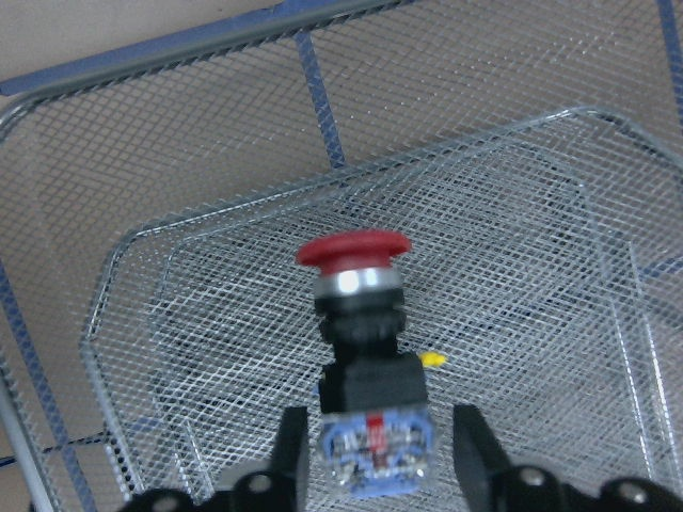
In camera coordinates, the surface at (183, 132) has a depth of 324 mm.
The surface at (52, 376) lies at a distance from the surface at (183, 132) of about 189 mm.
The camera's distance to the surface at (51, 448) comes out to 343 mm.
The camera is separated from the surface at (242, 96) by 324 mm.
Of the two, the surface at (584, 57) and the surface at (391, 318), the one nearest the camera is the surface at (391, 318).
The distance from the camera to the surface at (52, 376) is 340 mm.
